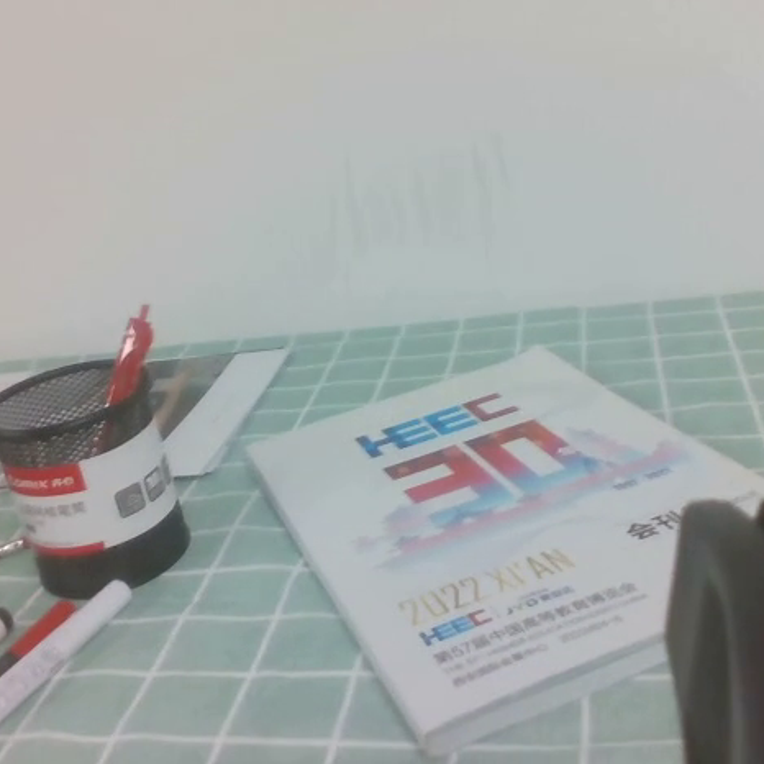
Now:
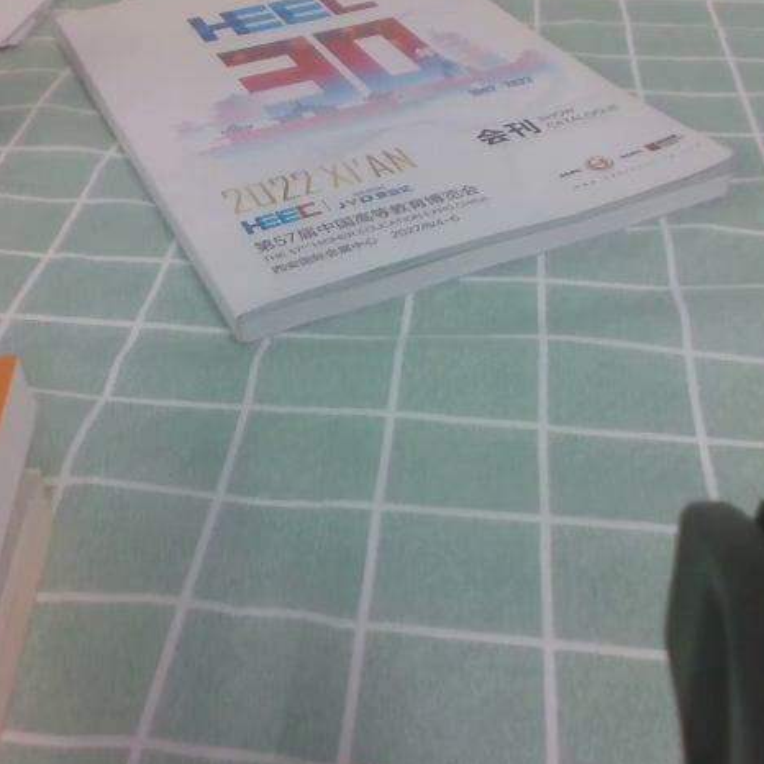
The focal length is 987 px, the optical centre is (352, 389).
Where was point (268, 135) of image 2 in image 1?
[435, 543]
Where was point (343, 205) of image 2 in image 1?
[511, 611]
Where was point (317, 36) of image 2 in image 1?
[468, 444]
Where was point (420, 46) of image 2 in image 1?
[562, 445]
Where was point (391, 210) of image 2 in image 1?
[556, 613]
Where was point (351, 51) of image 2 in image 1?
[500, 455]
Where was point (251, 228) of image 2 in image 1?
[429, 639]
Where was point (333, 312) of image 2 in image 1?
[514, 721]
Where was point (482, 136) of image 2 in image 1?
[632, 531]
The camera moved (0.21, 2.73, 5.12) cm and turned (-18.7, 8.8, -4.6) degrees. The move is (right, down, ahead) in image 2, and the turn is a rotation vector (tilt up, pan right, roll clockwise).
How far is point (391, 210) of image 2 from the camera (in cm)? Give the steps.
Match in image 1: (556, 613)
Lens distortion: small
With the camera's turn undone = (556, 613) rotated by (18.7, -8.8, 4.6) degrees = (393, 294)
Shift in y = 294 − 210 = 84 px
Pixels from centre = 294 − 389 = -95 px
Depth = (focal length × move down − pixels from centre × move ahead) ÷ shift = (987 × 2.73 − (-95) × 5.12) ÷ 84 = (2694.51 − (-486.4)) ÷ 84 = 3180.91 ÷ 84 = 37.9 cm
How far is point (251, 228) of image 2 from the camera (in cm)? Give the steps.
Match in image 1: (429, 639)
Lens distortion: small
With the camera's turn undone = (429, 639) rotated by (18.7, -8.8, 4.6) degrees = (269, 310)
Shift in y = 310 − 228 = 82 px
Pixels from centre = 310 − 389 = -79 px
Depth = (focal length × move down − pixels from centre × move ahead) ÷ shift = (987 × 2.73 − (-79) × 5.12) ÷ 82 = (2694.51 − (-404.48)) ÷ 82 = 3098.99 ÷ 82 = 37.8 cm
